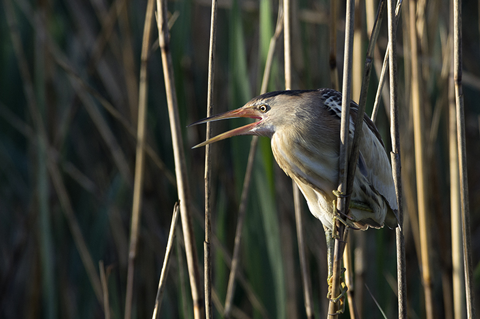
What's the range from the camera to the dry reed stalk seen at [303, 256]?
[A] 489 mm [B] 775 mm [C] 309 mm

[B] 775 mm

What's the range from the camera to the bird seen at [319, 154]?
[A] 136 mm [B] 295 mm [C] 639 mm [D] 63 mm

[C] 639 mm

What's the range from the camera to the thin reed stem seen at [250, 171]?
[A] 783 mm [B] 422 mm [C] 1454 mm [D] 2698 mm

[A] 783 mm

What's the range from the camera to point [266, 189]?
[A] 1666 mm [B] 6523 mm [C] 3297 mm [D] 842 mm

[D] 842 mm

What's the range from the camera to point [269, 269]?
[A] 3775 mm [B] 878 mm [C] 1821 mm [D] 424 mm

[B] 878 mm

